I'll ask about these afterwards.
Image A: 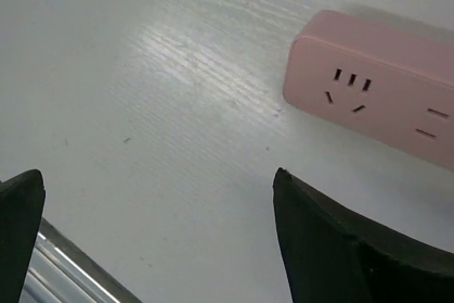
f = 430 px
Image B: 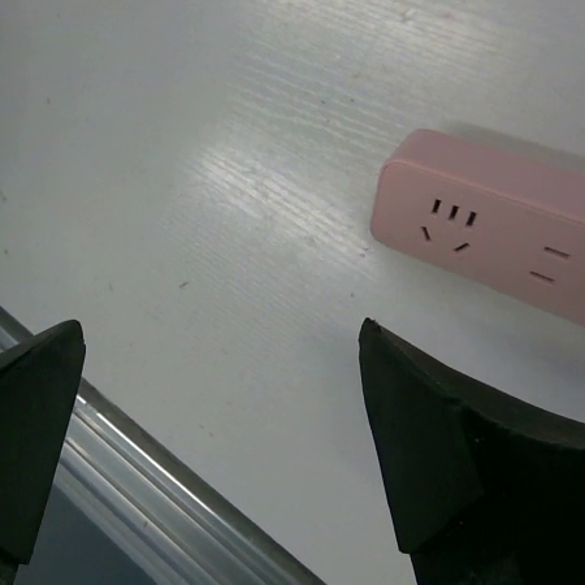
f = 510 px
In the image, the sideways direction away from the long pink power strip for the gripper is left.
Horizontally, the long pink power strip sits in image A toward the right.
